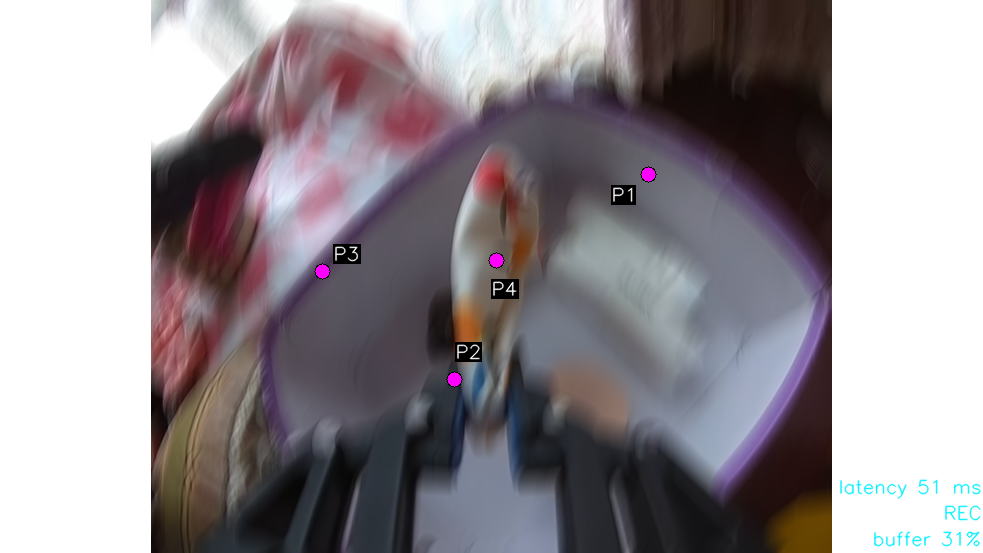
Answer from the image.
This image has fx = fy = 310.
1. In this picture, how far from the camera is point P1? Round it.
18cm
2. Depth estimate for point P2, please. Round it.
9cm
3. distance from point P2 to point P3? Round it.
16cm
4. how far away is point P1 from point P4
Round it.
14cm
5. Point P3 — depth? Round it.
20cm
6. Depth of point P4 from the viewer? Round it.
12cm
